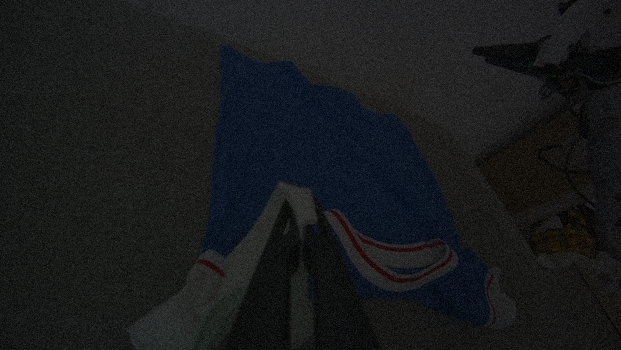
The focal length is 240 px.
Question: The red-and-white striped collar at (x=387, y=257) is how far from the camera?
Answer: Approx. 24.8 centimeters.

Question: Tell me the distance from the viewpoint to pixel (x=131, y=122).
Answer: Approx. 19.9 centimeters.

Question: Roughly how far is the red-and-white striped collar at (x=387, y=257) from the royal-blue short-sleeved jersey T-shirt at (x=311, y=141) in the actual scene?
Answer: Approx. 15.8 centimeters.

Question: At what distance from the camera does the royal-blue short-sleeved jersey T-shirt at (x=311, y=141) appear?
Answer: Approx. 29.1 centimeters.

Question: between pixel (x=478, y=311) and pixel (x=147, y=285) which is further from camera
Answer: Pixel (x=478, y=311).

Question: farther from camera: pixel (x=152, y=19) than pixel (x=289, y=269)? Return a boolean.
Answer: True

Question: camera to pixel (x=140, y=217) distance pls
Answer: Approx. 16.8 centimeters.

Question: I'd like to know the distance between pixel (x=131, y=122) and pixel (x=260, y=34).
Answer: Approx. 41.5 centimeters.

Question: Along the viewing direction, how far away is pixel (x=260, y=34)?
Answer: Approx. 50.8 centimeters.

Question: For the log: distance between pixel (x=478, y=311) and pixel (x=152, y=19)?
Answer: Approx. 54.7 centimeters.

